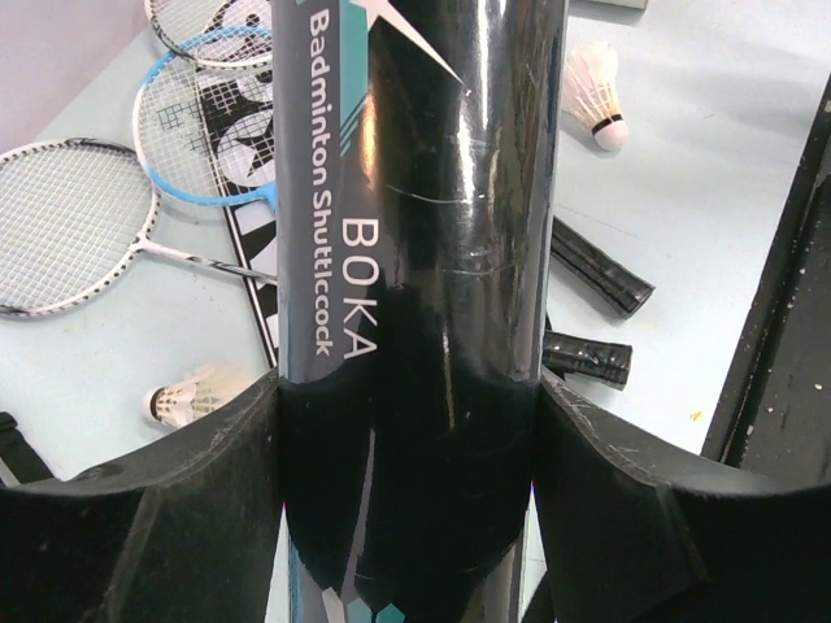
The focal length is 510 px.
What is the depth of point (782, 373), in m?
0.350
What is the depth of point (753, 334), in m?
0.367
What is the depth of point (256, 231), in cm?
44.0
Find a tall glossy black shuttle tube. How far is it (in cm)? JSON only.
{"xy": [417, 104], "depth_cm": 9.0}
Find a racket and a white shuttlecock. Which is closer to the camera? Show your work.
Racket: pixel (621, 288), depth ~ 36.8 cm
White shuttlecock: pixel (590, 91), depth ~ 43.1 cm
Compare the depths: 36.8 < 43.1
Answer: racket
